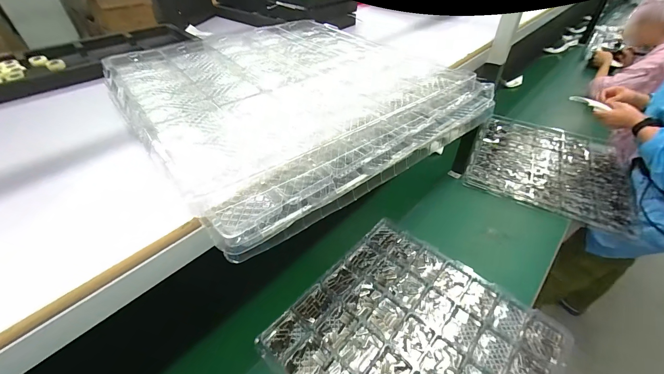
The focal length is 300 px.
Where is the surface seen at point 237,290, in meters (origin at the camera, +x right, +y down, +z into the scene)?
(-0.234, 0.255, 0.741)

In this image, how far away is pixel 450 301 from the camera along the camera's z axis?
0.73 metres

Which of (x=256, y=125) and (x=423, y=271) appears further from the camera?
(x=423, y=271)

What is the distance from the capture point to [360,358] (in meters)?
0.64

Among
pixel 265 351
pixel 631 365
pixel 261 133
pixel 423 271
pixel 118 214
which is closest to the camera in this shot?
pixel 261 133

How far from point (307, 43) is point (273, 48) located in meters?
0.08

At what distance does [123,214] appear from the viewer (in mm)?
533

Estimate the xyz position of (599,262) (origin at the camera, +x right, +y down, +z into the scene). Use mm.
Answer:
(1087, 305, 1218)

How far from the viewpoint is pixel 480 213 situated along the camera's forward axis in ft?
3.31

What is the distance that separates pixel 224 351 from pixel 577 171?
1291 millimetres

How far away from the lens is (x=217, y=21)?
106.1 cm

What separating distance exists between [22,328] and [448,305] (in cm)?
74.0

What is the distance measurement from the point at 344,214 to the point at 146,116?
61.8 centimetres

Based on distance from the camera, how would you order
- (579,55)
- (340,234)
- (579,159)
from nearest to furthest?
(340,234)
(579,159)
(579,55)

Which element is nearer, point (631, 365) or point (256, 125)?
point (256, 125)

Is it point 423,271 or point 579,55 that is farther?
point 579,55

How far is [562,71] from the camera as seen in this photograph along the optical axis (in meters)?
1.88

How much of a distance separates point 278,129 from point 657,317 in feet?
6.51

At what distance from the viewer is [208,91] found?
0.50m

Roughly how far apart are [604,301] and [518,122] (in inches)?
39.97

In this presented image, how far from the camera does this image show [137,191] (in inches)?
21.52

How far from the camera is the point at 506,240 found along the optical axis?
0.94 metres

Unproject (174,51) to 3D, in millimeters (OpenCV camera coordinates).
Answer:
(-339, -292, 646)
